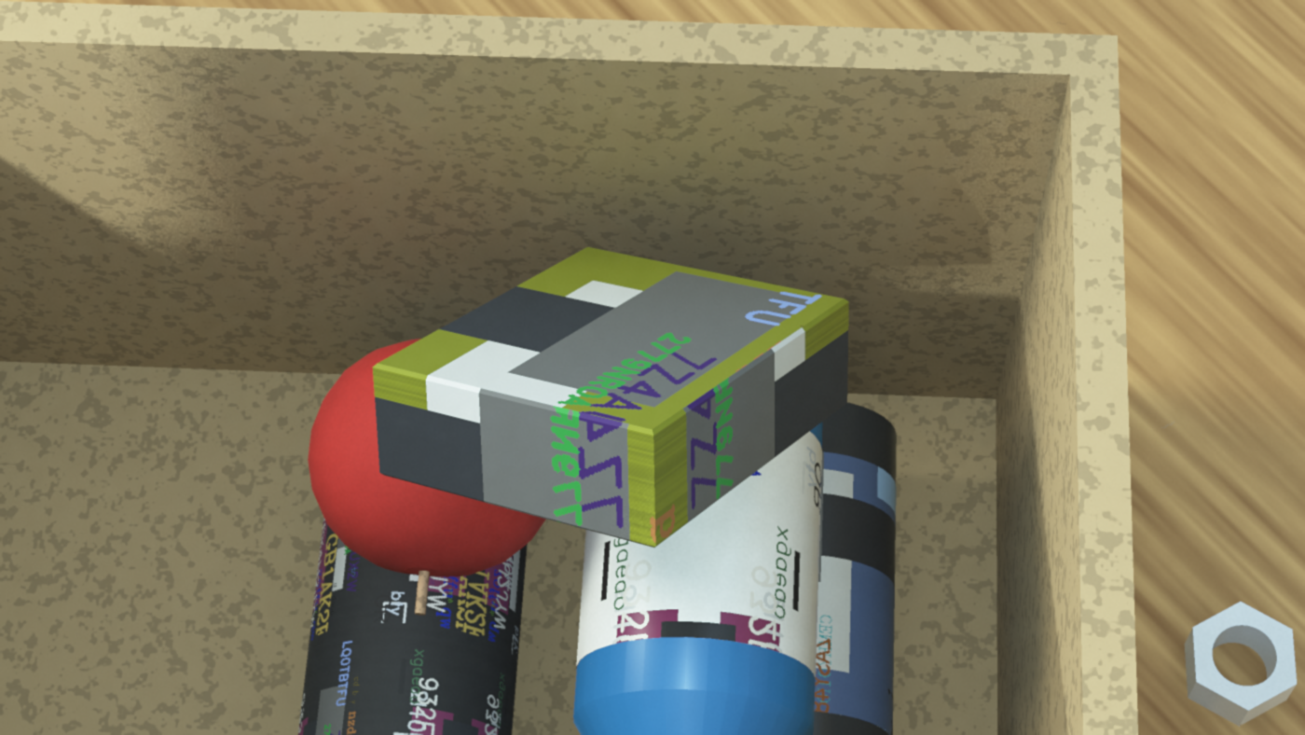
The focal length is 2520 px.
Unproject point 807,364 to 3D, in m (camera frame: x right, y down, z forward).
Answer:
(0.034, -0.001, 0.556)

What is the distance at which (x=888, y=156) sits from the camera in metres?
0.582

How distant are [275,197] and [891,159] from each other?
0.151 meters

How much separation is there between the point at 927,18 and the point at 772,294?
212 mm

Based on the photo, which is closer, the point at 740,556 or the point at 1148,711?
the point at 740,556

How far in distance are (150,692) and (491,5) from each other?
233mm

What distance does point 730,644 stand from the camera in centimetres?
56.9

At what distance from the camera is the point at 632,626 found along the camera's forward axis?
57.4 centimetres

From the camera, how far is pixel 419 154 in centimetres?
59.3

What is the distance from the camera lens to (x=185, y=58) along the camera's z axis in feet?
1.837

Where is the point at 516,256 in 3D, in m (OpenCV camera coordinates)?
(-0.034, -0.028, 0.636)

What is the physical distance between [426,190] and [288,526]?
0.407ft

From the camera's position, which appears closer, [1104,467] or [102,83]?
[1104,467]

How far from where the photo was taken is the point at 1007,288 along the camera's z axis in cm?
63.8

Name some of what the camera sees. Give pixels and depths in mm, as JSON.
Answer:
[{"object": "nut", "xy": [1249, 634], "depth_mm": 660}]

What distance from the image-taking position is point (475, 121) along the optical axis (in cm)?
57.8

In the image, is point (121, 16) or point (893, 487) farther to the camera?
point (893, 487)

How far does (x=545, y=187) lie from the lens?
23.77 inches
